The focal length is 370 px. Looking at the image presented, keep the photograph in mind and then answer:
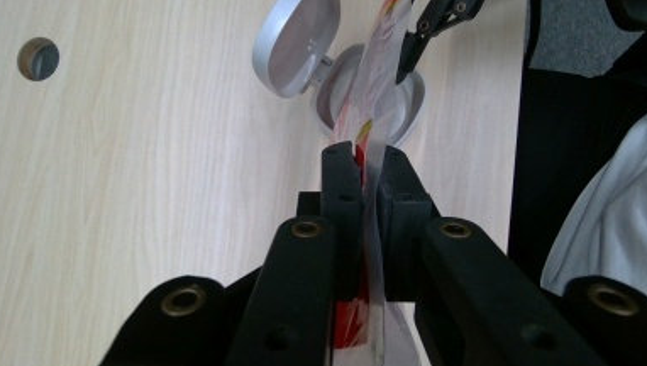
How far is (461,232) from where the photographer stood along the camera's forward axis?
0.254 ft

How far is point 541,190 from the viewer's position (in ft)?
1.37

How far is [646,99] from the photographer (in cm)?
39.7

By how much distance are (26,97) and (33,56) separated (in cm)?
5.3

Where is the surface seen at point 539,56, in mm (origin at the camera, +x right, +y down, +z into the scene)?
(549, -321, 900)

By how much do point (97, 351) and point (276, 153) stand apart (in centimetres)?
27.2

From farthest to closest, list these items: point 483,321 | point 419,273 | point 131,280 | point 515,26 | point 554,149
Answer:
point 554,149 → point 131,280 → point 515,26 → point 419,273 → point 483,321

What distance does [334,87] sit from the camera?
0.27 meters

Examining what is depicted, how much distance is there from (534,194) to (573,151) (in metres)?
0.06

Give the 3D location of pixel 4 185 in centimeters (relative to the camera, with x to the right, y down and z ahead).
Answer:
(-34.3, 0.3, 40.3)

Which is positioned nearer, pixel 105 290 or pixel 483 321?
pixel 483 321

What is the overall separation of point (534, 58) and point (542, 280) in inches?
27.94

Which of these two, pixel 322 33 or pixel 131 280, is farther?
pixel 131 280

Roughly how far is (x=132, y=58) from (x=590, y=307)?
44.7cm

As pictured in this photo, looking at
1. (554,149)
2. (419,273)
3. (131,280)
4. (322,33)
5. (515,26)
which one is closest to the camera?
(419,273)

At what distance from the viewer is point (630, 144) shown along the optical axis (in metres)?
0.37

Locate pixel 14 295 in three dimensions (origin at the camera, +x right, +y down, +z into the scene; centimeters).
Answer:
(-32.2, 11.8, 39.4)

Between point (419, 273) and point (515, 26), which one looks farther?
point (515, 26)

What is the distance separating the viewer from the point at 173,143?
38.6cm

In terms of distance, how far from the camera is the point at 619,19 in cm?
30.1

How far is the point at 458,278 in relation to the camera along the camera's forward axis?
2.47 inches

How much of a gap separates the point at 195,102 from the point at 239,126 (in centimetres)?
5.5

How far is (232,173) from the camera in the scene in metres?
0.38
